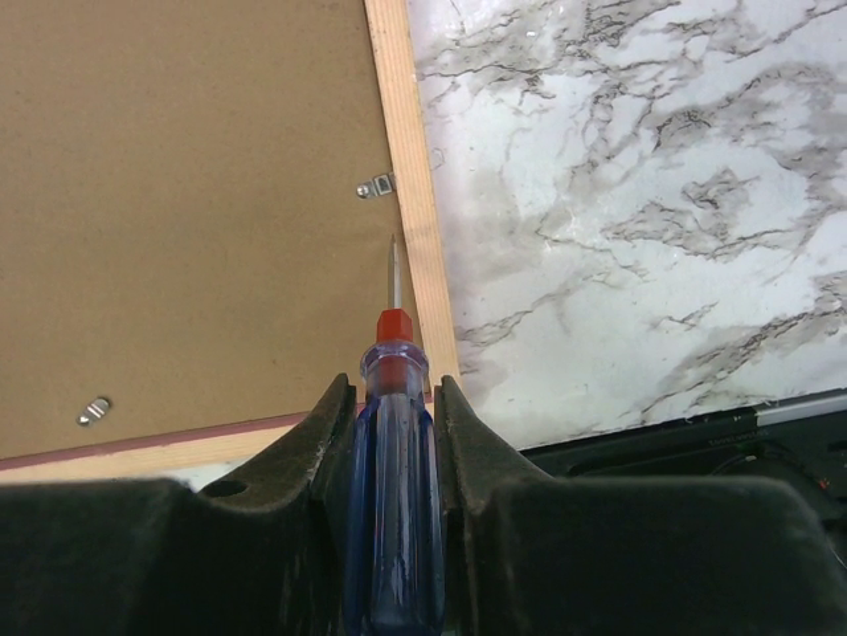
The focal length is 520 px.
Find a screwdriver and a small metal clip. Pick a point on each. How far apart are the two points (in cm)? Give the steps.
Screwdriver: pixel (392, 595), depth: about 9.1 cm
Small metal clip: pixel (380, 186), depth: about 22.6 cm
Difference in the image plane: about 10.8 cm
Depth difference = 22.6 - 9.1 = 13.5 cm
Straight-line distance = sqrt(difference in the image plane^2 + depth difference^2) = sqrt(10.8^2 + 13.5^2) = 17.3 cm
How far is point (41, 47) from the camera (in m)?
0.201
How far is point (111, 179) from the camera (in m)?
0.220
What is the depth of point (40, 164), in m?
0.216
